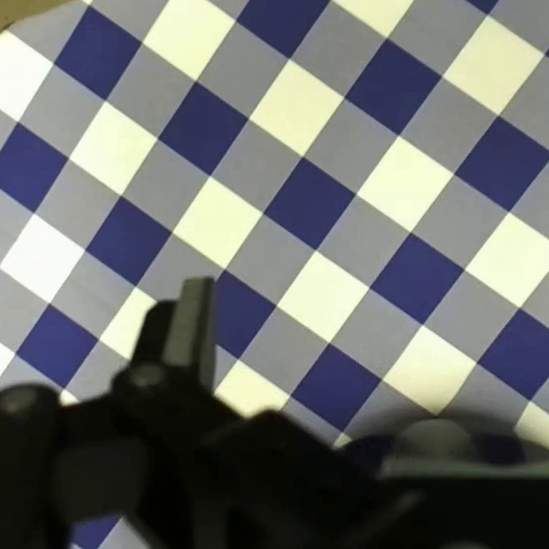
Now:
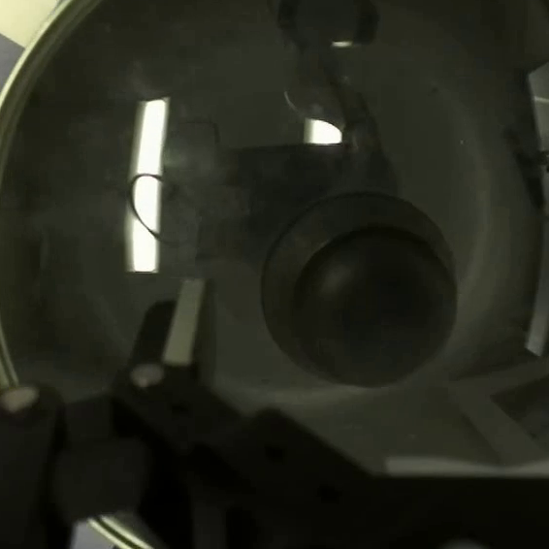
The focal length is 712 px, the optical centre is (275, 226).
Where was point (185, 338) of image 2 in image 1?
on the gripper
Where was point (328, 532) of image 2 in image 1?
on the gripper
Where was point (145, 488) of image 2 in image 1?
on the gripper
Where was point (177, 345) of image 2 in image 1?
on the gripper
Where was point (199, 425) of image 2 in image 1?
on the gripper
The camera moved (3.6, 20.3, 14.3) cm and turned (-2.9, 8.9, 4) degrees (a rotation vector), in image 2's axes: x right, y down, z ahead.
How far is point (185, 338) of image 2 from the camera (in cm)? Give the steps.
Match in image 1: it moves with the camera, so can't triangulate
Depth by eye ≈ 12.8 cm
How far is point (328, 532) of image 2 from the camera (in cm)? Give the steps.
Match in image 1: it moves with the camera, so can't triangulate
Depth by eye ≈ 7.9 cm
